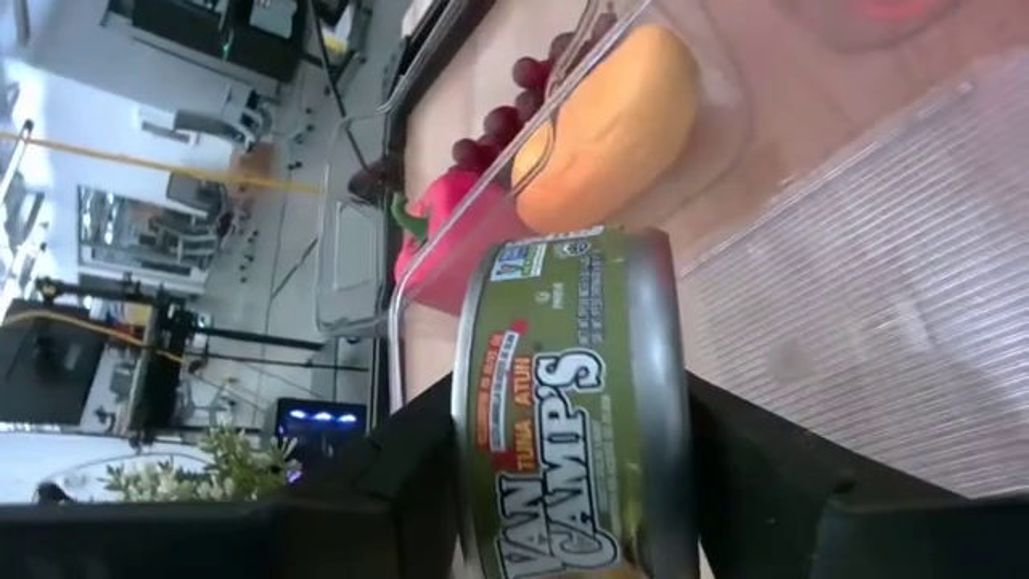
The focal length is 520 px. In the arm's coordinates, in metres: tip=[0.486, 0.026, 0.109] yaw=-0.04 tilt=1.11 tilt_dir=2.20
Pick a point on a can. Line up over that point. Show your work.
Can: at (569, 409)
Going straight down, the gripper lands at: (815, 439)
Offset right in the image: about 0.021 m, ignoring height (the point only appears left of the landing spot because of the viewpoint)
Offset up in the image: about -0.011 m, ignoring height (the point only appears above the landing spot because of the viewpoint)
Image right, in the arm's axes = (cos(yaw), sin(yaw)) = (cos(-0.04), sin(-0.04)) = (0.999, -0.040)
Image up, in the arm's axes = (-sin(yaw), cos(yaw)) = (0.040, 0.999)
Move = offset right * image right + offset up * image up = 0.021 * (0.999, -0.040) + (-0.011) * (0.040, 0.999) = (0.021, -0.012) m
Goal = tip + move = (0.486, 0.026) + (0.021, -0.012) = (0.507, 0.014) m
Distance to move = sqrt(0.021^2 + (-0.012)^2) = 0.024 m
Lined up already (within 0.02 m)? 0.024 >= 0.02, so no
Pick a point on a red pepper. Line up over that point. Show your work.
Red pepper: at (487, 225)
Going straight down, the gripper lands at: (815, 439)
Offset right in the image: about -0.106 m
Offset up in the image: about 0.111 m
Image right, in the arm's axes = (cos(yaw), sin(yaw)) = (cos(-0.04), sin(-0.04)) = (0.999, -0.040)
Image up, in the arm's axes = (-sin(yaw), cos(yaw)) = (0.040, 0.999)
Move = offset right * image right + offset up * image up = -0.106 * (0.999, -0.040) + 0.111 * (0.040, 0.999) = (-0.101, 0.115) m
Goal = tip + move = (0.486, 0.026) + (-0.101, 0.115) = (0.385, 0.141) m
Distance to move = sqrt((-0.101)^2 + 0.115^2) = 0.153 m
Lined up already (within 0.02 m)? 0.153 >= 0.02, so no
